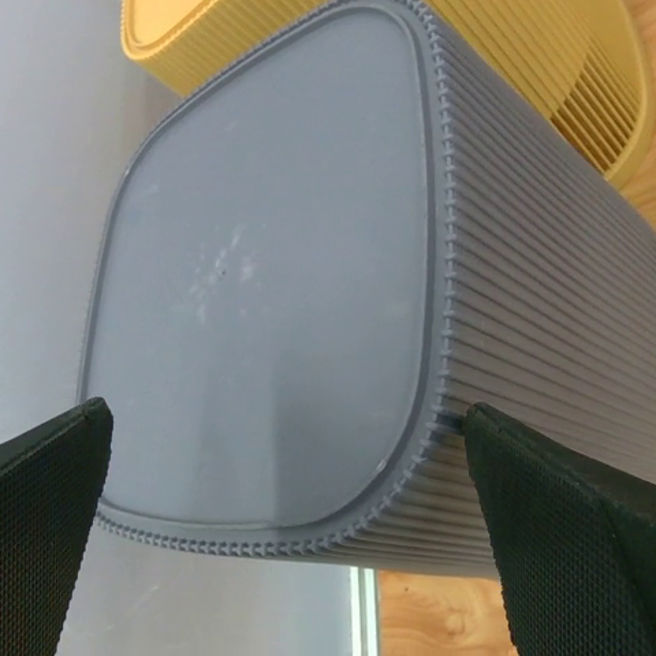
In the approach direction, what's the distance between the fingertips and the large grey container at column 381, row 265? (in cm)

Around 4.4 centimeters to go.

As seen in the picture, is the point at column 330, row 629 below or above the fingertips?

In the picture, the point at column 330, row 629 is below the fingertips.

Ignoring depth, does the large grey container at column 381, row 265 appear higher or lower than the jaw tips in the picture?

In the picture, the large grey container at column 381, row 265 appears higher than the jaw tips.

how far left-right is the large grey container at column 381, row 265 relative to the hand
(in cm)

Looks like 2.7 centimeters right.

